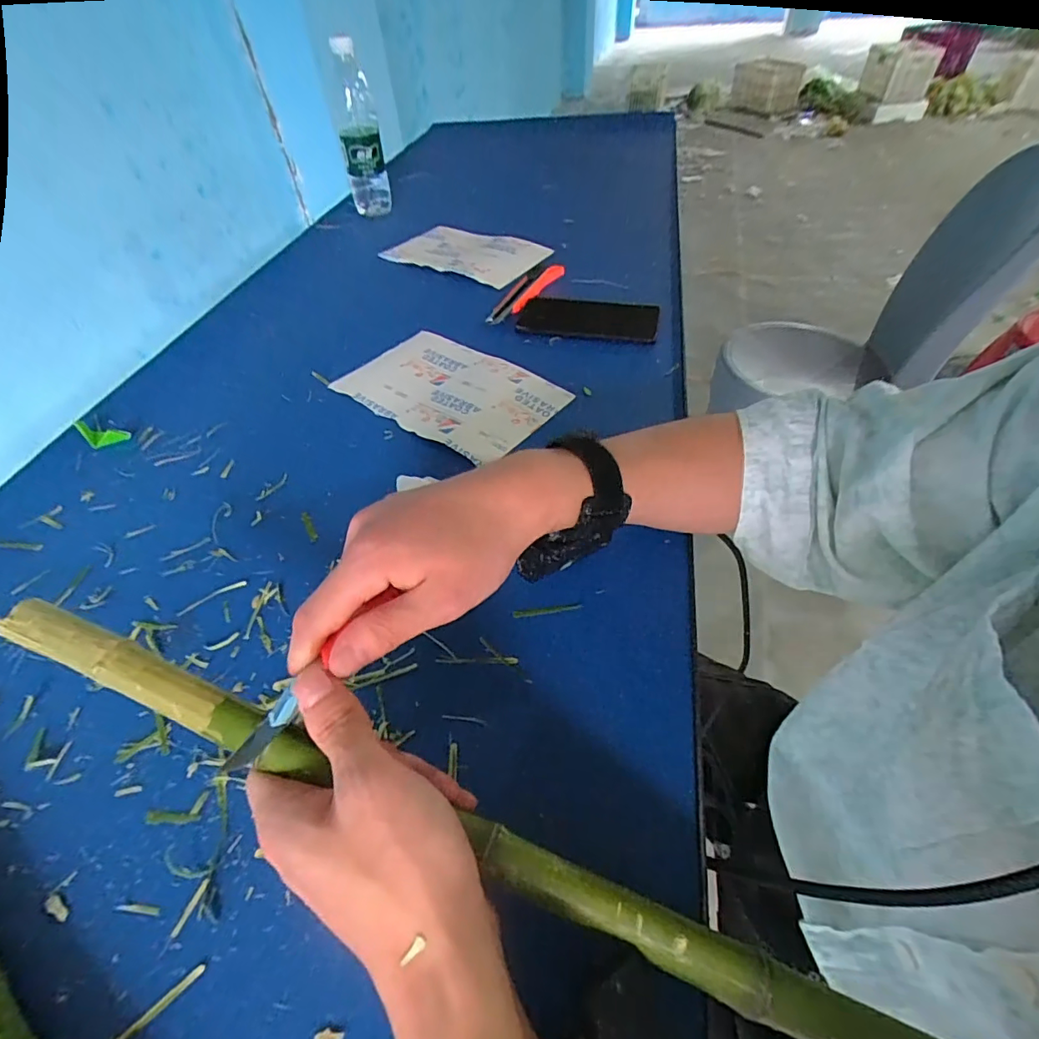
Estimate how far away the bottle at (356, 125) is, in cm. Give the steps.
Edge pixels: (341, 35), (375, 217)
Actual size ≈ 30.2 cm
Size in pixels = √((375 − 341)² + (217 − 35)²) = 185 px
Focal length ≈ 500 px
Depth = focal length × actual size / size in pixels = 500 × 30.2 / 185 = 81.6 cm
